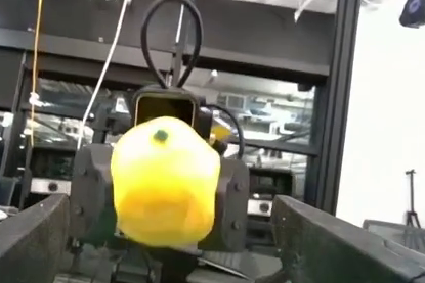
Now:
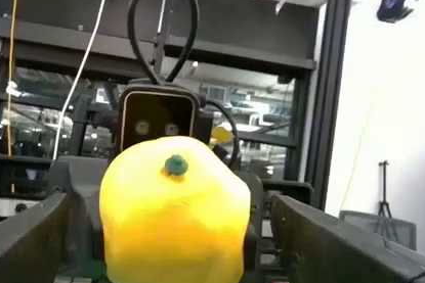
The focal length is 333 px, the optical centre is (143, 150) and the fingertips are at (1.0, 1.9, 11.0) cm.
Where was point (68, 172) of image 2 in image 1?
[90, 154]
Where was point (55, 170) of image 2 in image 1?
[80, 154]
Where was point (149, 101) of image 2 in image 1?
[159, 104]
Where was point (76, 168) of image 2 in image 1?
[96, 151]
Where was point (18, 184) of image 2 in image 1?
[54, 172]
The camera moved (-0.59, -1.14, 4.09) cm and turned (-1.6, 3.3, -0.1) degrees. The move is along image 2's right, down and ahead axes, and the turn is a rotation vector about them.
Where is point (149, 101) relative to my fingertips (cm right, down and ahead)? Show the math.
In image 1: (159, 104)
Lens distortion: small
With the camera's turn undone = (159, 104) rotated by (1.6, -3.3, 0.1) degrees = (140, 95)
Shift in x = 140 − 149 = -9 px, too small to triangulate
Depth by eye ≈ 20.2 cm
Right of the camera = (x − centre x) × depth ÷ focal length = (149 − 143) × 20.2 ÷ 333 = 0.4 cm
Down from the camera = (y − centre y) × depth ÷ focal length = (101 − 150) × 20.2 ÷ 333 = -3.0 cm
From the fingertips = (right, down, depth) − fingertips = (0.4, -3.0, 20.2) − (1.0, 1.9, 11.0) = (-0.6, -4.9, 9.2) cm
Is that point where the fingertips would close? no
